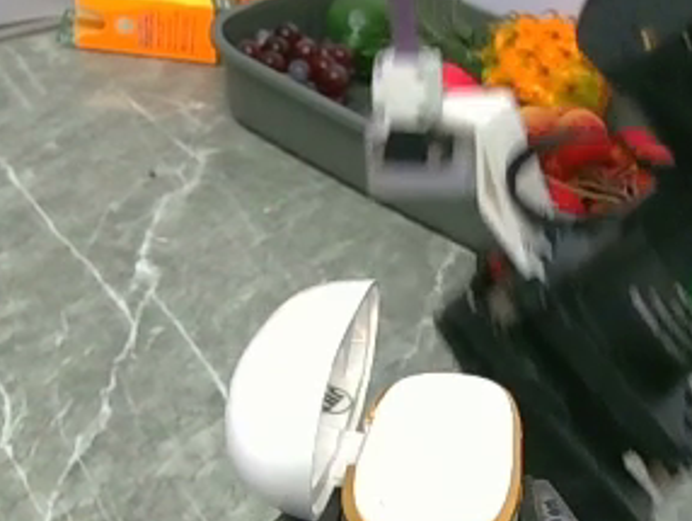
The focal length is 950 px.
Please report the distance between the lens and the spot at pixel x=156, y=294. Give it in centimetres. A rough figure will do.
Around 56 centimetres
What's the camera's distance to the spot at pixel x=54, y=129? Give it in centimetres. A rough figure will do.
Around 69 centimetres
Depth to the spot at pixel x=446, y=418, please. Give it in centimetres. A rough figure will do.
Around 13 centimetres
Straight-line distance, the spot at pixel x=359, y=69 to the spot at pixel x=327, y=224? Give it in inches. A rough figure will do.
Around 7 inches
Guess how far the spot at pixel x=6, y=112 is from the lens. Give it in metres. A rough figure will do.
Around 0.70 metres
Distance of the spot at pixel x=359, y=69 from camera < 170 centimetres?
Yes
